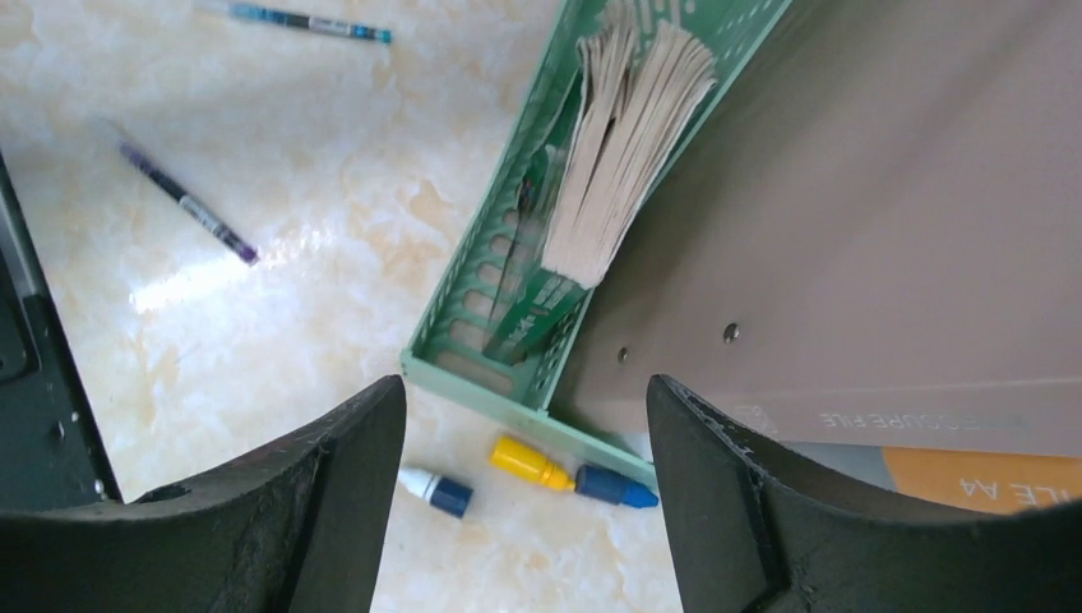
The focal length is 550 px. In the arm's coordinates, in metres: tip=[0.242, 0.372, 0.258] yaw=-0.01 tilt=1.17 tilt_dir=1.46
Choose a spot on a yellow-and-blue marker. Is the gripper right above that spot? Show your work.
Yellow-and-blue marker: at (563, 471)
Where the gripper would land: (449, 438)
Error right in the image ≈ 0.075 m
Error up in the image ≈ -0.021 m
Image right, in the arm's axes = (cos(yaw), sin(yaw)) = (cos(-0.01), sin(-0.01)) = (1.000, -0.010)
Image up, in the arm's axes = (-sin(yaw), cos(yaw)) = (0.010, 1.000)
Move = error right × image right + error up × image up = 0.075 × (1.000, -0.010) + (-0.021) × (0.010, 1.000) = (0.075, -0.022) m
New position = tip + move = (0.242, 0.372) + (0.075, -0.022) = (0.317, 0.350) m
Length of the move = √(0.075² + (-0.022)²) = 0.078 m
Lined up (within 0.02 m)? 0.078 ≥ 0.02, so no
